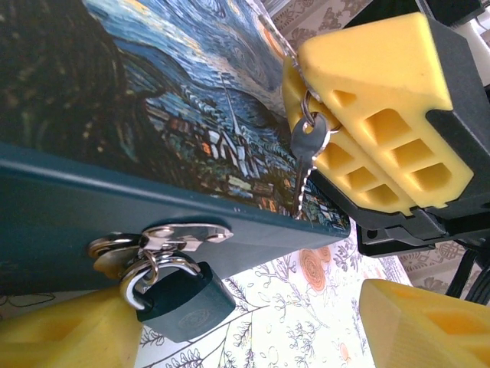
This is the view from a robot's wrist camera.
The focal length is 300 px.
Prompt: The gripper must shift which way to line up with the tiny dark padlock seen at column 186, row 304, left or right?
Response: left

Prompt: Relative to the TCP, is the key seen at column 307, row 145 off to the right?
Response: yes

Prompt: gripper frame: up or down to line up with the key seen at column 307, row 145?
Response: up

